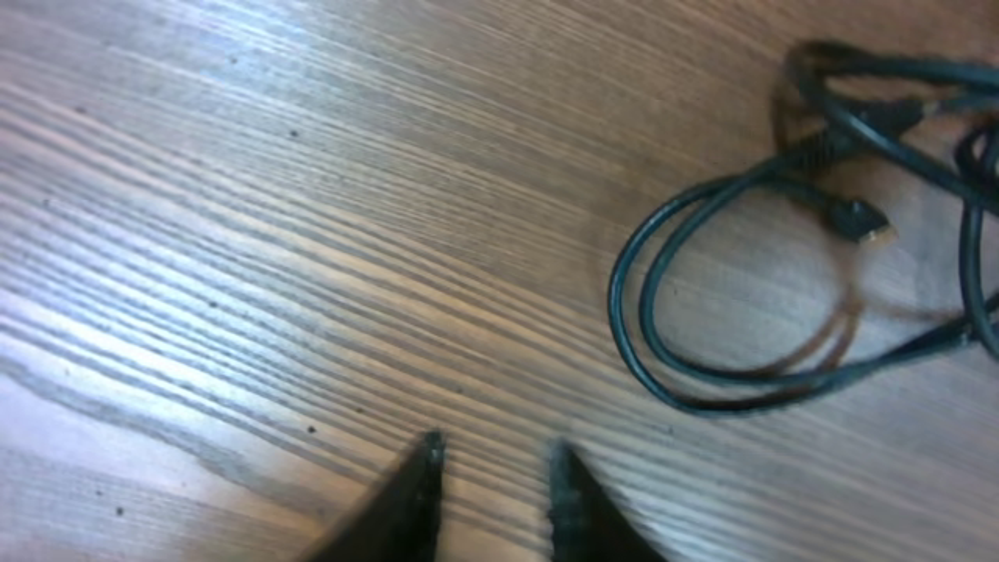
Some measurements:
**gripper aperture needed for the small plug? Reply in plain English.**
To grasp the small plug, the gripper must open about 1.8 centimeters.

